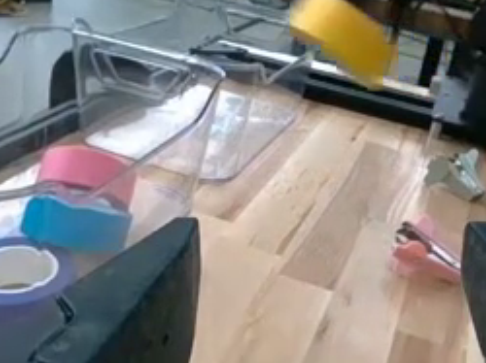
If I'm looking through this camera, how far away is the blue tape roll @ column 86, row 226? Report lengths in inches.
around 14.4 in
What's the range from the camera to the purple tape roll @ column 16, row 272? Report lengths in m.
around 0.334 m
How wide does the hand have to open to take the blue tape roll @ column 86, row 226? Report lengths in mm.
around 29 mm
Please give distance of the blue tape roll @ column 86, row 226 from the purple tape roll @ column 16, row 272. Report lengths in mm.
around 47 mm
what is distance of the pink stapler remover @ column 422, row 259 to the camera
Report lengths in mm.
around 460 mm
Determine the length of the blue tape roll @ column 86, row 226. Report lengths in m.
around 0.062 m
